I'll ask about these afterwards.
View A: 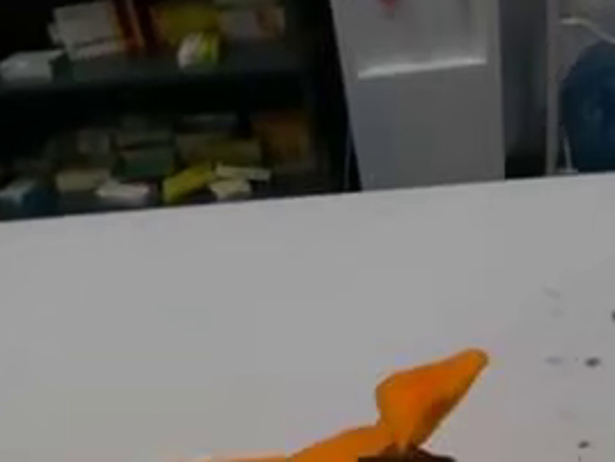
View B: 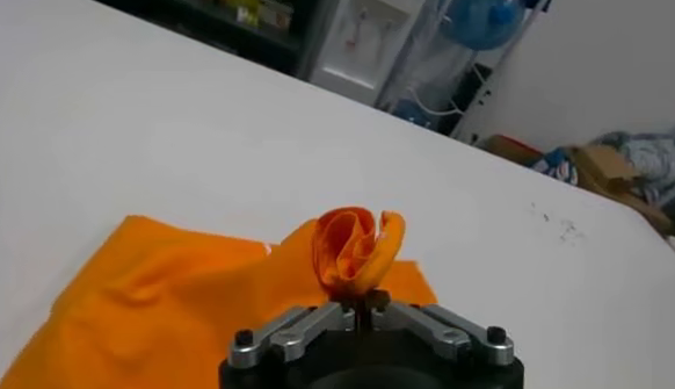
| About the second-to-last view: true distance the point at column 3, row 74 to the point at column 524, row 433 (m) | 1.65 |
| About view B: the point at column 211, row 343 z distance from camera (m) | 0.27 |
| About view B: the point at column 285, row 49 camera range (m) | 1.57 |
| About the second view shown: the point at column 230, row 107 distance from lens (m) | 0.48 |
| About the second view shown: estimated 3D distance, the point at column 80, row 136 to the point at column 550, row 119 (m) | 2.25 |
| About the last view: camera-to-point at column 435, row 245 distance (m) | 0.44 |
